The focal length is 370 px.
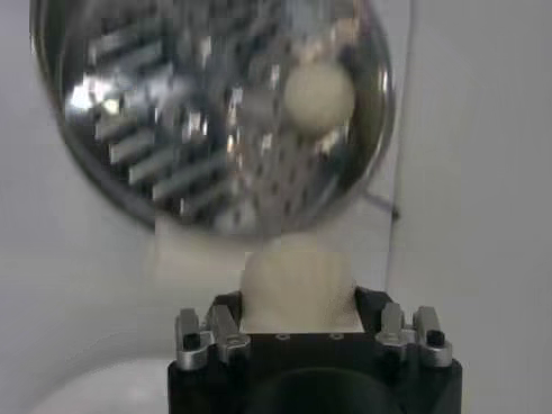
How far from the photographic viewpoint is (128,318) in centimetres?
43.5

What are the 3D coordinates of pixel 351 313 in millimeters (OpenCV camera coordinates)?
(47, 66, 229)

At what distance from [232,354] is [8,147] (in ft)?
1.337

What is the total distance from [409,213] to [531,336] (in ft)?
0.927

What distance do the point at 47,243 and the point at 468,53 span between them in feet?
2.288

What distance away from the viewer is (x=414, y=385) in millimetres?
139

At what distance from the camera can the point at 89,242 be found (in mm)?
432

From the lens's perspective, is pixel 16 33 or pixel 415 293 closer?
pixel 16 33

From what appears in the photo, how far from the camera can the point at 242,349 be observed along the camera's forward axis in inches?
5.93

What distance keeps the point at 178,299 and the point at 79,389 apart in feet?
0.454

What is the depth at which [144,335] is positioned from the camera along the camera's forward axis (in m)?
0.436

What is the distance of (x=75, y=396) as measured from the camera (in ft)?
1.307

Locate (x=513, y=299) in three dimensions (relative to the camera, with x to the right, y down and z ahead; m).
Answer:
(0.384, 0.150, 0.584)

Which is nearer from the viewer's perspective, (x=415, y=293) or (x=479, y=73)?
(x=415, y=293)

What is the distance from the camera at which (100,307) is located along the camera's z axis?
42.6 cm

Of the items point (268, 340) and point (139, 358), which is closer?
point (268, 340)

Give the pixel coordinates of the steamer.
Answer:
[214,114]

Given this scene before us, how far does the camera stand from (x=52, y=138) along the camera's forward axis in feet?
1.422
